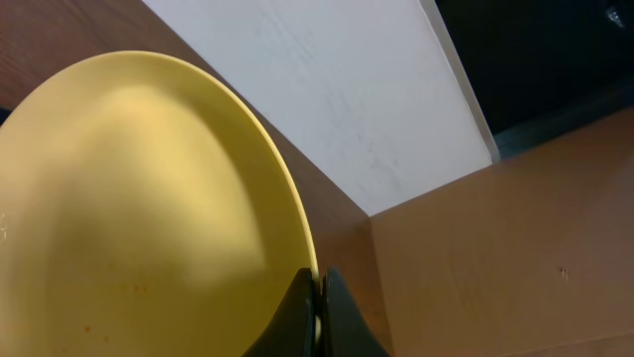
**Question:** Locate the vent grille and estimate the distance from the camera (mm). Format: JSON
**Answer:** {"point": null, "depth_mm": null}

**Question:** Find the yellow plate and give the pixel. Format: JSON
**Answer:** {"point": [149, 218]}

